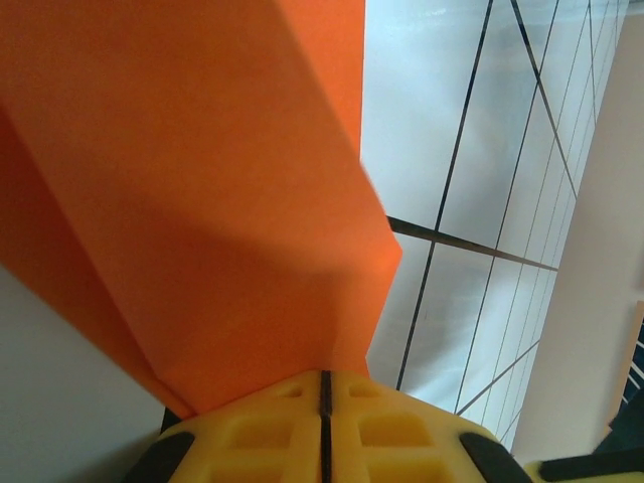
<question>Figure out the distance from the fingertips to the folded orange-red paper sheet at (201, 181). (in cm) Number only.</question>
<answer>5.8</answer>
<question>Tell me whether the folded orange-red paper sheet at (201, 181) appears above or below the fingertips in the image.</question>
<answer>above</answer>
